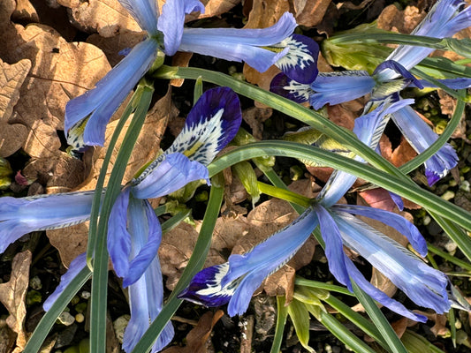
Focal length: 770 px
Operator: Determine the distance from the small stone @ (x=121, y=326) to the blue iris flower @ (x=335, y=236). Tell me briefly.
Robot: approx 101 mm
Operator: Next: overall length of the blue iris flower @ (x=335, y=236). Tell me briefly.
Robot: About 68 mm, I think.
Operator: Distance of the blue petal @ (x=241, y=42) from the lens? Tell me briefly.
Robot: Its depth is about 206 mm.
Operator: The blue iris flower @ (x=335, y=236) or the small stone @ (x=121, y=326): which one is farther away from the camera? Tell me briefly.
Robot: the small stone
